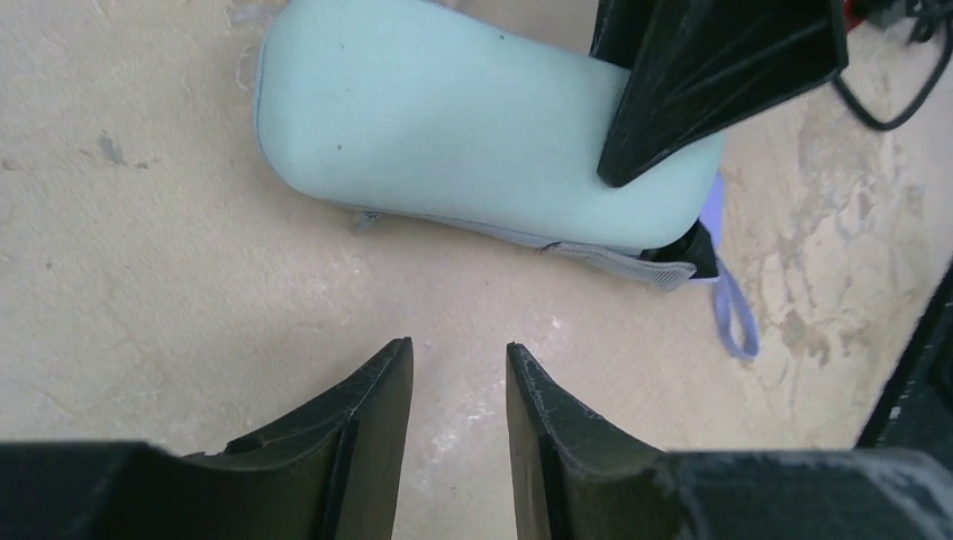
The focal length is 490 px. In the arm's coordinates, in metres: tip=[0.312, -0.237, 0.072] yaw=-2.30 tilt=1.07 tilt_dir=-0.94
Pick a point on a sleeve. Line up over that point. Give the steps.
Sleeve: pixel (472, 124)
Going straight down, the gripper lands at: (411, 355)
Gap right in the image ≈ 0.002 m
Gap up in the image ≈ 0.074 m
Image right, in the arm's axes = (cos(yaw), sin(yaw)) = (cos(-2.30), sin(-2.30)) = (-0.666, -0.746)
Image up, in the arm's axes = (-sin(yaw), cos(yaw)) = (0.746, -0.666)
Move = gap right · image right + gap up · image up = 0.002 · (-0.666, -0.746) + 0.074 · (0.746, -0.666) = (0.054, -0.051) m
Target = tip + move = (0.312, -0.237) + (0.054, -0.051) = (0.366, -0.288) m
Distance to move = √(0.054² + (-0.051)²) = 0.074 m
Lined up already (within 0.02 m)? 0.074 ≥ 0.02, so no
